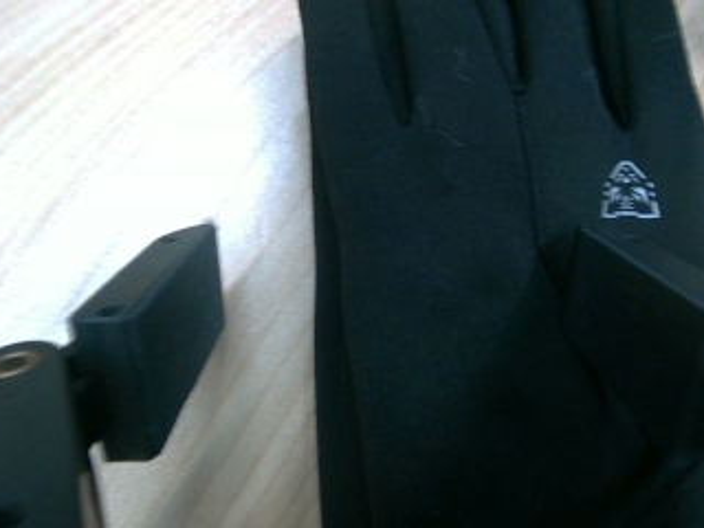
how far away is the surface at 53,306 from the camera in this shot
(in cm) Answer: The depth is 10.3 centimetres.
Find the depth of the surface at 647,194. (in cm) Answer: The camera is 9.9 centimetres from the surface at 647,194.
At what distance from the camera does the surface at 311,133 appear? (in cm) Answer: About 12.2 centimetres.
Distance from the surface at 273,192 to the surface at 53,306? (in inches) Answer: My estimate is 2.1 inches.
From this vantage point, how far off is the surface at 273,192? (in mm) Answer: 118 millimetres from the camera.
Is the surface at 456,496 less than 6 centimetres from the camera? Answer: no
